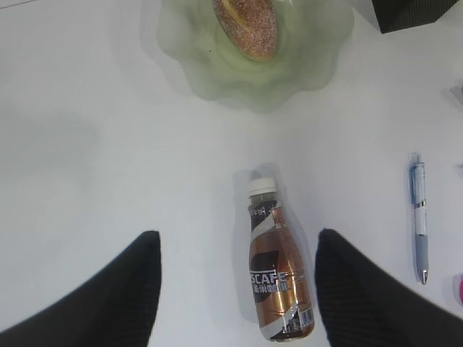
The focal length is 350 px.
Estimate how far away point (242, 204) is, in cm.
42.5
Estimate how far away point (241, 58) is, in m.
0.447
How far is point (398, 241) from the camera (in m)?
0.418
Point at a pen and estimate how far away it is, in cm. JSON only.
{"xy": [417, 171], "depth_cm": 41.9}
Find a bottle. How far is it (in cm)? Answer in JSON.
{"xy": [278, 281], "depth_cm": 35.7}
